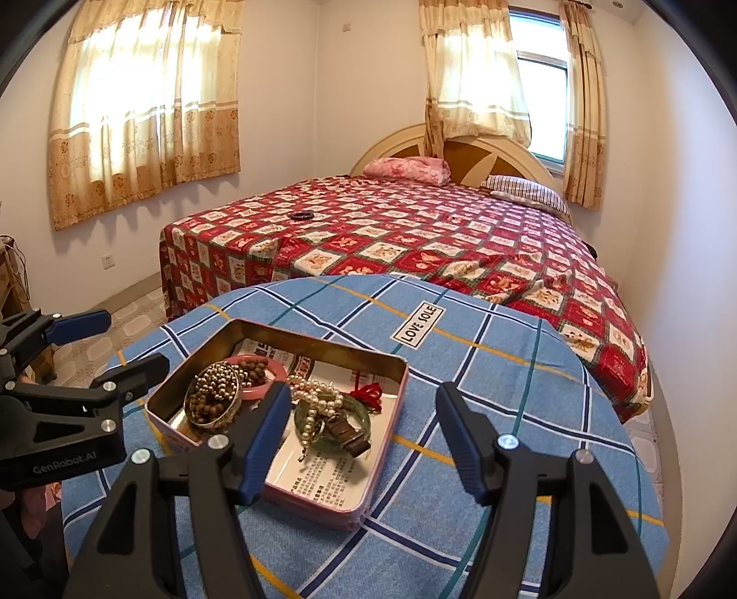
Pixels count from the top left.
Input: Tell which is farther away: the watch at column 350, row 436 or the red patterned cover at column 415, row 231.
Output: the red patterned cover
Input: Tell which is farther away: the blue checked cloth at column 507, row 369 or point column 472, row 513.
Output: the blue checked cloth at column 507, row 369
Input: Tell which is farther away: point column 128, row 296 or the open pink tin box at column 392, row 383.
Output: point column 128, row 296
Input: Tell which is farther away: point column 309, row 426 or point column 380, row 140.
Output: point column 380, row 140
